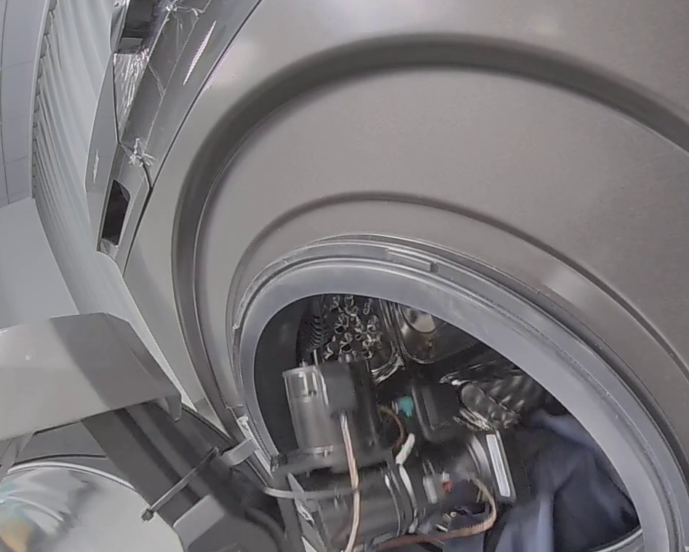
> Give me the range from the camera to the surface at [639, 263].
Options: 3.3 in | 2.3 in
3.3 in
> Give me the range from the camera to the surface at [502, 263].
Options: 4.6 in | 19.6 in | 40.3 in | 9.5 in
4.6 in
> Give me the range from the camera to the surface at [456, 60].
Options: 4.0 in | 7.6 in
4.0 in
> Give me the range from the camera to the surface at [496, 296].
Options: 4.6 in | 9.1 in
4.6 in
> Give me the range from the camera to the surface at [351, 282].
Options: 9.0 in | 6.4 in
6.4 in
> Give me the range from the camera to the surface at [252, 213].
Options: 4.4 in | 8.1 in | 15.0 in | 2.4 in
8.1 in
